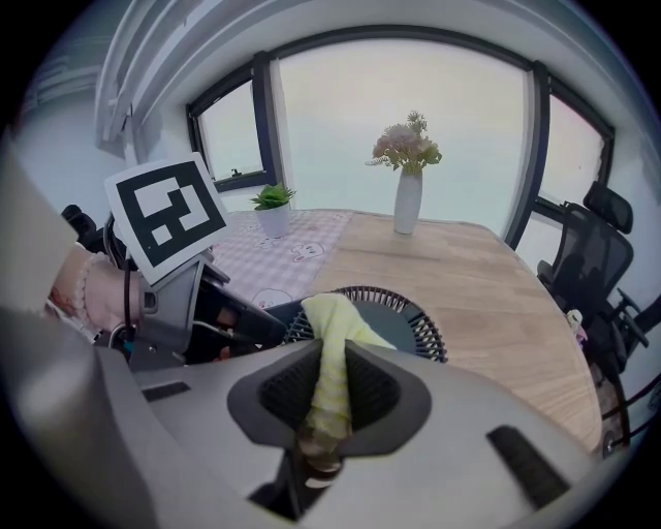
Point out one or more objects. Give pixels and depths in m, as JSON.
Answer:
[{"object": "yellow cloth", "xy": [336, 319], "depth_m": 0.105}]

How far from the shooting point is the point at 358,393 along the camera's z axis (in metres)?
0.084

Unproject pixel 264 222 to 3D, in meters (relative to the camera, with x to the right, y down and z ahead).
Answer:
(-0.208, -0.130, 0.436)

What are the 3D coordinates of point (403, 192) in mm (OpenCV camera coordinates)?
(190, -202, 386)

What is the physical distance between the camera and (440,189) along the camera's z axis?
782 mm

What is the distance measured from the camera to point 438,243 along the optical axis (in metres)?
0.397

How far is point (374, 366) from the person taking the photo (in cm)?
7.2

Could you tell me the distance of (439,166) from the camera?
0.711 meters

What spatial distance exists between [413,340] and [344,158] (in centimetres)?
105.0

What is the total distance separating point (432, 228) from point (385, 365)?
53.7 cm

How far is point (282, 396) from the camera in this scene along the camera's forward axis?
6.3 centimetres

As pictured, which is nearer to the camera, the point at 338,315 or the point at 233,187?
the point at 338,315

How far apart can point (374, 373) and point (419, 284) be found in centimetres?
25.4

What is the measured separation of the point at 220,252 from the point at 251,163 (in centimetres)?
101.4

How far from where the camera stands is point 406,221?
421 mm

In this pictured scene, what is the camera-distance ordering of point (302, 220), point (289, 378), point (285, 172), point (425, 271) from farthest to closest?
point (285, 172)
point (302, 220)
point (425, 271)
point (289, 378)

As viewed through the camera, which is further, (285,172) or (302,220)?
(285,172)

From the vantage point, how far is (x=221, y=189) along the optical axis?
1180mm
